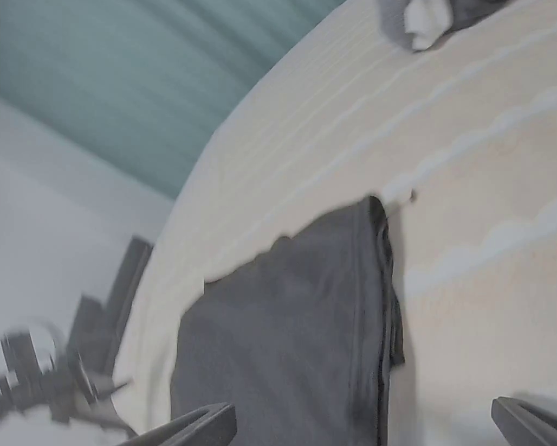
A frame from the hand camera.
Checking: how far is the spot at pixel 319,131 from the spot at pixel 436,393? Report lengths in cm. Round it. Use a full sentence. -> The Euclidean distance from the spot at pixel 319,131 to the spot at pixel 436,393 measures 32 centimetres.
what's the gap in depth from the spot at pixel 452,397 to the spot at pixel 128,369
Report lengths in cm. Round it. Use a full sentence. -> Relative to the camera, the spot at pixel 128,369 is deeper than the spot at pixel 452,397 by 64 centimetres.
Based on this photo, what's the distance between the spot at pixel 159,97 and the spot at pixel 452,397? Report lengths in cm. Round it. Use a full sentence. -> Measured point to point, the spot at pixel 159,97 and the spot at pixel 452,397 are 229 centimetres apart.
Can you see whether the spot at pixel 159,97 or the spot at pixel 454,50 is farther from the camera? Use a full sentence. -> Of the spot at pixel 159,97 and the spot at pixel 454,50, the one farther from the camera is the spot at pixel 159,97.
